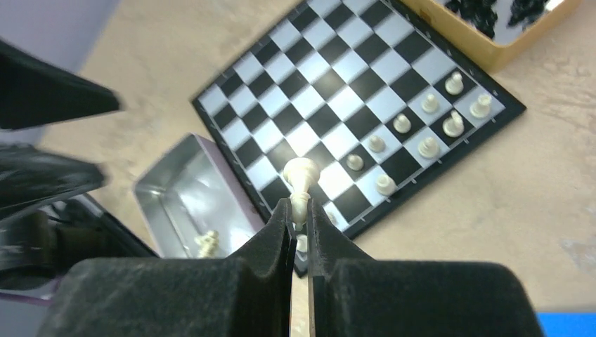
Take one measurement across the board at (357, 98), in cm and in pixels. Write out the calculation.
Physical size ~ 27.7 cm
Opposite edges: (243, 186), (440, 36)
Size in pixels = sqrt((440 - 243)**2 + (186 - 36)**2) = 248 px
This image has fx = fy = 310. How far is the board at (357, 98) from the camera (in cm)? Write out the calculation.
Distance = focal length * physical size / size in pixels = 310 * 27.7 / 248 = 34.6 cm
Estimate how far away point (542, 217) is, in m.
0.278
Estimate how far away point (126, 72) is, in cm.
50.3
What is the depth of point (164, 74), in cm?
47.2
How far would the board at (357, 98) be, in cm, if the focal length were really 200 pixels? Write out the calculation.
Distance = focal length * physical size / size in pixels = 200 * 27.7 / 248 = 22.3 cm
